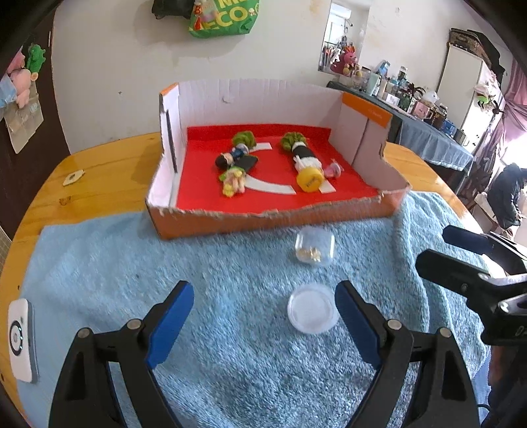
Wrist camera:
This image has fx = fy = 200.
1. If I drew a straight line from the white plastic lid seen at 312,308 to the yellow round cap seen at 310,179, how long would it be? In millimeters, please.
143
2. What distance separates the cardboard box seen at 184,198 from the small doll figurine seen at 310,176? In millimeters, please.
144
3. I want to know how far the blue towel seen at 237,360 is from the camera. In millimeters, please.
116
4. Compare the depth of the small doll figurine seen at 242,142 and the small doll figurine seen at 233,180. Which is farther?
small doll figurine seen at 242,142
